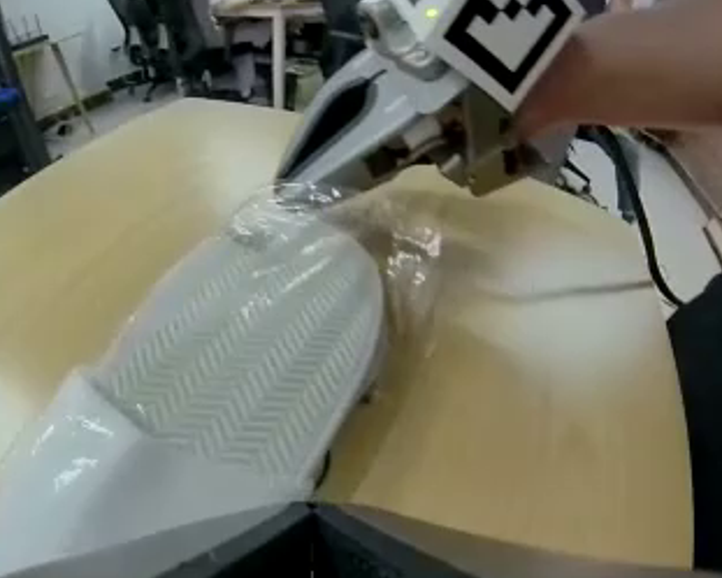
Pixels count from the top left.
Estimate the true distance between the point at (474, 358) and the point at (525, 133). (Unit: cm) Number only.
14.1
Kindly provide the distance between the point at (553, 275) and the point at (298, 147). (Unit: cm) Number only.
21.3
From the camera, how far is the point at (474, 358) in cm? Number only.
19.8
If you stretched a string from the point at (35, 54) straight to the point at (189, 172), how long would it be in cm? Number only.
324.5
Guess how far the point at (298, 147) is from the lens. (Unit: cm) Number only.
21.9
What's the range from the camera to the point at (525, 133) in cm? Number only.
20.7
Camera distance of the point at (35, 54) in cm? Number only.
179.0
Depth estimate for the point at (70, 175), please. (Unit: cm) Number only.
28.3
